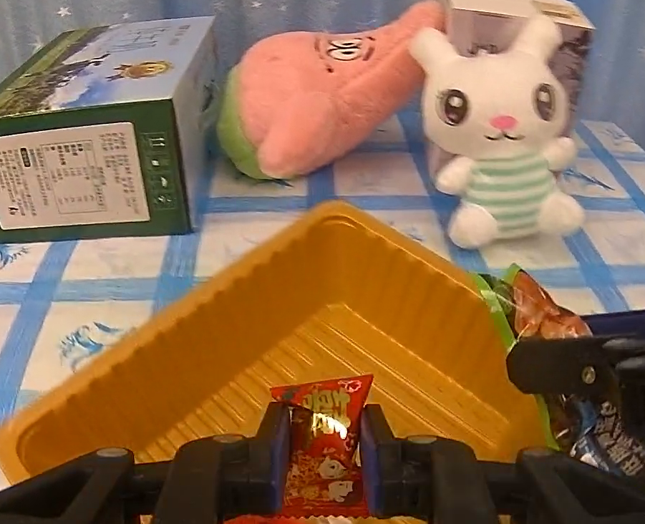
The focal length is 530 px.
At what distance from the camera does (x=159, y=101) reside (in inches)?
14.85

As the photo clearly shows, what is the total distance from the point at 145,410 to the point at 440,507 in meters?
0.253

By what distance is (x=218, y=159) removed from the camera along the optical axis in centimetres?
55.0

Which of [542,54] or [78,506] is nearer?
[78,506]

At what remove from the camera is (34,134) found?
0.381m

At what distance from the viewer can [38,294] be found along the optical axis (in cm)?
39.6

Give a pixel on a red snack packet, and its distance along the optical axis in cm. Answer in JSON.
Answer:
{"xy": [322, 416], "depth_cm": 14.7}

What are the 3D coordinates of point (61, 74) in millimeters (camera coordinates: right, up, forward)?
(-243, 178, 437)

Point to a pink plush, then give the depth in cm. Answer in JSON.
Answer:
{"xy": [333, 84], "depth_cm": 46.8}

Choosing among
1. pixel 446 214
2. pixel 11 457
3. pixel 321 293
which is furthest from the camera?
pixel 446 214

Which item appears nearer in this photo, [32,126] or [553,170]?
[32,126]

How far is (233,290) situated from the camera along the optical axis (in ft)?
1.037

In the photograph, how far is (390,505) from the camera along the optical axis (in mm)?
95

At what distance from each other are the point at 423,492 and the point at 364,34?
0.472m

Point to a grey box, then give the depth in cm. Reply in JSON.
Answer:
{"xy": [519, 12], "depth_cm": 40.9}

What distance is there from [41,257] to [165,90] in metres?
0.186

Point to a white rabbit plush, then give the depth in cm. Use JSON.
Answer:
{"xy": [505, 119], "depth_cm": 38.9}

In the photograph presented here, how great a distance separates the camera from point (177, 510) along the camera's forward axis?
7.2 centimetres

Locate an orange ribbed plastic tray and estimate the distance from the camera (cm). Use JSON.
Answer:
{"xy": [197, 348], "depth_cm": 30.8}

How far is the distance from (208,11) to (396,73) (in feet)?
1.233

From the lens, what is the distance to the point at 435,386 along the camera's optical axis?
336mm

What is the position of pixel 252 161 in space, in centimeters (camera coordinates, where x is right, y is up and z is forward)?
(-6.4, 9.3, 48.4)
